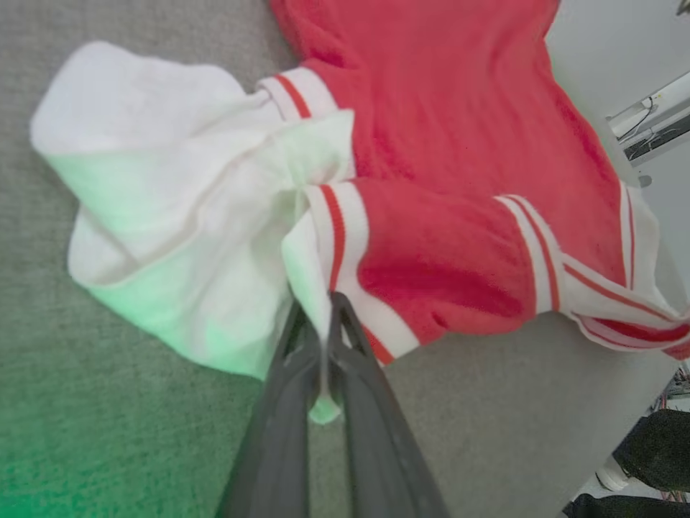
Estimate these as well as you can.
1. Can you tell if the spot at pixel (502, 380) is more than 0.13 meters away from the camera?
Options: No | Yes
Yes
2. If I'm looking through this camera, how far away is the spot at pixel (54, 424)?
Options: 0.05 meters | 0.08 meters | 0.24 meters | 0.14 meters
0.08 meters
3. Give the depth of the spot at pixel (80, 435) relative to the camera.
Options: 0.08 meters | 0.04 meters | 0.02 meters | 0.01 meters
0.08 meters
